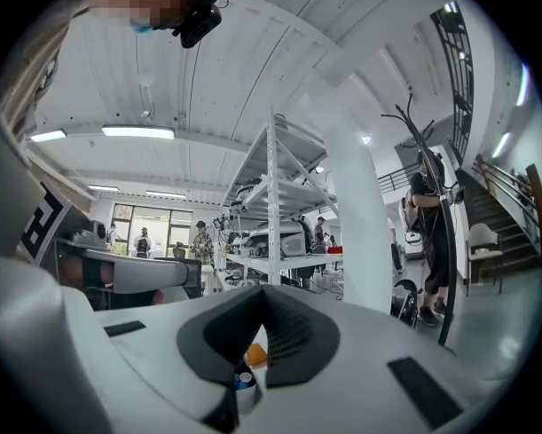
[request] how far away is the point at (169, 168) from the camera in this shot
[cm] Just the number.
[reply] 234.6
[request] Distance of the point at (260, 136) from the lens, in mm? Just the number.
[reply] 768
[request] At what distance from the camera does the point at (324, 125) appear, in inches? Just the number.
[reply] 32.1
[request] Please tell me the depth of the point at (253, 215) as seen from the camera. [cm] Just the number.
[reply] 128.7
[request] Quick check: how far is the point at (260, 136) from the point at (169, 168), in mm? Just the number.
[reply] 2670
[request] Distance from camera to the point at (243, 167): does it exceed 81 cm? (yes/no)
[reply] Yes
